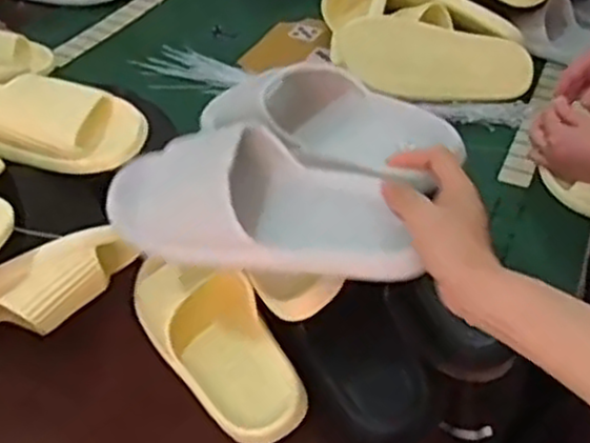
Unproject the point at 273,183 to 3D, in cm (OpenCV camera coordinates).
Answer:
(-1.6, -3.1, 64.1)

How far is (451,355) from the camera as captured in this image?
0.771 m

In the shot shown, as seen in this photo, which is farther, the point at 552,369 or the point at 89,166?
the point at 89,166

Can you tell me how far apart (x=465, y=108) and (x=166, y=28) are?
1.682 feet

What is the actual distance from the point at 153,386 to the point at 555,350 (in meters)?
0.389

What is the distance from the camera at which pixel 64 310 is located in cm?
74.5

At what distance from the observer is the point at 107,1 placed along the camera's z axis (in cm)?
136.9

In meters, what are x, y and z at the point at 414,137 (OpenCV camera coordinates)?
(0.101, -0.071, 0.660)

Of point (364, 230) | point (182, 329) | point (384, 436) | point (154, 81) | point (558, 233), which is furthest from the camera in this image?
point (154, 81)

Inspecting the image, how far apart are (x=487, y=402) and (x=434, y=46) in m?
0.530

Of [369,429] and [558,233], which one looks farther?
[558,233]

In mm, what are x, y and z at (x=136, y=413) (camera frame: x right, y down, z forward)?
(-136, 166, 712)

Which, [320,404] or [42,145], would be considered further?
[42,145]

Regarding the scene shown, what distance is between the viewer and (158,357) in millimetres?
756

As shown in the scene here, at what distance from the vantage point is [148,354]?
2.493 ft

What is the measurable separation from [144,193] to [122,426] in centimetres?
20.5

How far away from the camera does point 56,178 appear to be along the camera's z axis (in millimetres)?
832

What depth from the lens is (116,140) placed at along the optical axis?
2.747ft

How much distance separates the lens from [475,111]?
107.2 cm

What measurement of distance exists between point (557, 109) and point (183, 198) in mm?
506

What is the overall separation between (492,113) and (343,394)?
524 millimetres

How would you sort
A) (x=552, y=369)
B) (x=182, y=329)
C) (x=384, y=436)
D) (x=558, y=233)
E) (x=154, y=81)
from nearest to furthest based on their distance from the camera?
1. (x=552, y=369)
2. (x=384, y=436)
3. (x=182, y=329)
4. (x=558, y=233)
5. (x=154, y=81)

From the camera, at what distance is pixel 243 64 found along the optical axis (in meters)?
1.196
